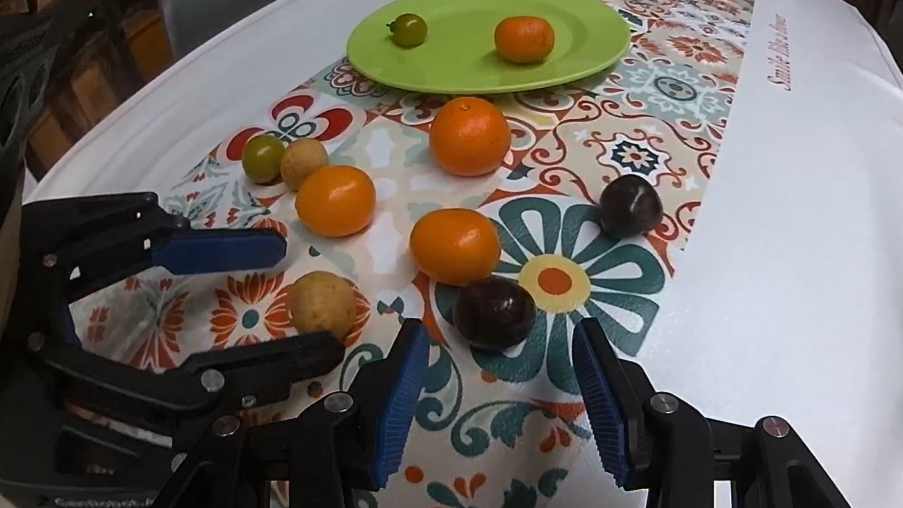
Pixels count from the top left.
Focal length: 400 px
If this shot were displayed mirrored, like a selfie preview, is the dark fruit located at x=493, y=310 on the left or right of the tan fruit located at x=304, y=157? Left.
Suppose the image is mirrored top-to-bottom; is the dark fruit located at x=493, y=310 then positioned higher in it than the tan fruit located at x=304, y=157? Yes.
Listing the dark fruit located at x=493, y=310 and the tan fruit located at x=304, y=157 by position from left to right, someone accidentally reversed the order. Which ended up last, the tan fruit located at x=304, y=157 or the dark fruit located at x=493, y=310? The tan fruit.
